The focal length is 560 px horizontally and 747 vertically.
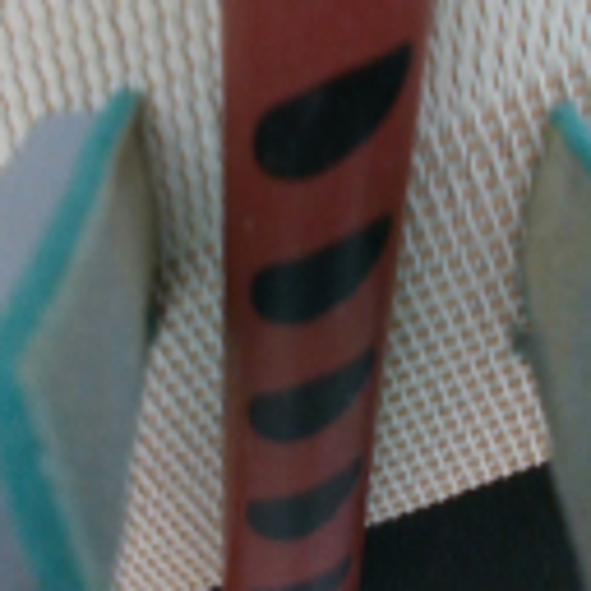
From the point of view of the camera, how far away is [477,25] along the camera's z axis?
69 mm

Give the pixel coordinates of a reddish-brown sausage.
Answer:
(320, 163)

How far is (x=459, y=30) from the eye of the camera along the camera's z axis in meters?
0.069

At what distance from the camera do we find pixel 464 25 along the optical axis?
0.069m
